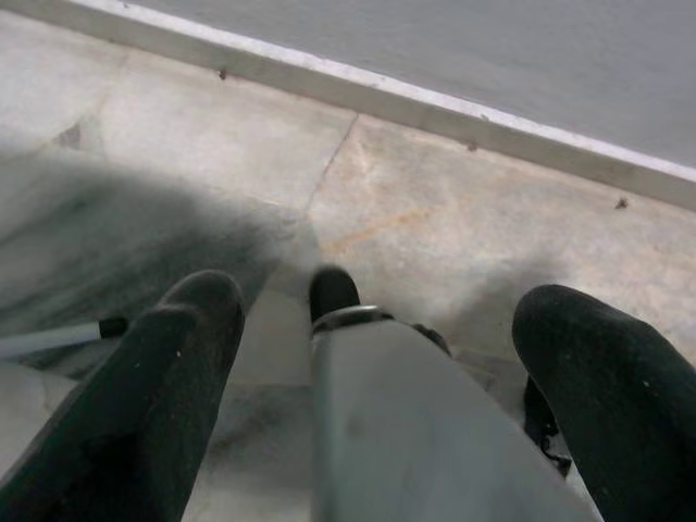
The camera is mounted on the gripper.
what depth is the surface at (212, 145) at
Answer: 0.63 metres
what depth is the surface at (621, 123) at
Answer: 0.50 metres
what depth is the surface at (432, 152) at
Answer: 0.64 metres
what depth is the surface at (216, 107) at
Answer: 0.63 metres
